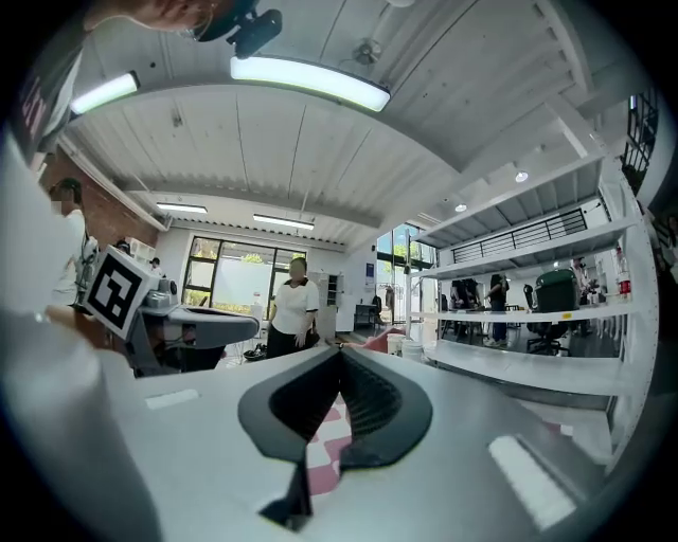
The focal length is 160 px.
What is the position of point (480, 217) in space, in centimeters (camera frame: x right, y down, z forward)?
(119.6, -43.8, 108.4)

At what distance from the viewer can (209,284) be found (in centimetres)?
361.9

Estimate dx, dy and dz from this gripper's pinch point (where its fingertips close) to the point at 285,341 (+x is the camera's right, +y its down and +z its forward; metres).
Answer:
(-0.520, 0.639, 1.288)

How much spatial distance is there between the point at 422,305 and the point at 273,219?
571.7cm

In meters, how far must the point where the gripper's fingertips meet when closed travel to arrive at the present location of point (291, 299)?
1.413

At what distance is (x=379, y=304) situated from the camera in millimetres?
4926

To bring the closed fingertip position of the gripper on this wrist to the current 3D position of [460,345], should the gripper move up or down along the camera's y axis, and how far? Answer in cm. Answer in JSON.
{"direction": "down", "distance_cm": 78.3}

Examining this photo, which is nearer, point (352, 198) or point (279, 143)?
point (279, 143)

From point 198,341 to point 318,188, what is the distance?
2649mm

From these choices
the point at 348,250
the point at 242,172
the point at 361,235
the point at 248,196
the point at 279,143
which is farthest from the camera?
the point at 348,250

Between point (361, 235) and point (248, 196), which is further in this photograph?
point (361, 235)

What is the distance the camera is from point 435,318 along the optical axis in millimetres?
1270

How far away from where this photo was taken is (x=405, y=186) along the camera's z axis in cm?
220.5

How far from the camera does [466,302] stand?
299.2 cm

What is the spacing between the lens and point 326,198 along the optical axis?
264.6 centimetres

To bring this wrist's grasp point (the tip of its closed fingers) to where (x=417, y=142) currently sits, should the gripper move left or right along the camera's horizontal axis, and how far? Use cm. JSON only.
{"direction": "right", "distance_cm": 77.1}

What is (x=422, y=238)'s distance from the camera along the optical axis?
1.657 metres

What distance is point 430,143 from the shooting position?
1.351 meters

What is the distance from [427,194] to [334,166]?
138.6 centimetres

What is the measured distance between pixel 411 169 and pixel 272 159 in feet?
6.066

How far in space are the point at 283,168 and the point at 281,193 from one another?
0.596m

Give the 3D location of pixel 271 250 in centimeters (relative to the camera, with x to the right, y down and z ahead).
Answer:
(-198.5, -51.9, 434.8)

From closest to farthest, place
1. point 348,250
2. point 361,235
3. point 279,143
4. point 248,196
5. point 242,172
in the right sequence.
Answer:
point 279,143
point 242,172
point 248,196
point 361,235
point 348,250

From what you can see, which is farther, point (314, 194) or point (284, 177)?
point (314, 194)

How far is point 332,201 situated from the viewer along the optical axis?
2.745m

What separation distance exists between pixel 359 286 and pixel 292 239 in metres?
2.445

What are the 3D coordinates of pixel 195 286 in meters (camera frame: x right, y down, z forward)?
(-3.959, 0.487, 3.450)
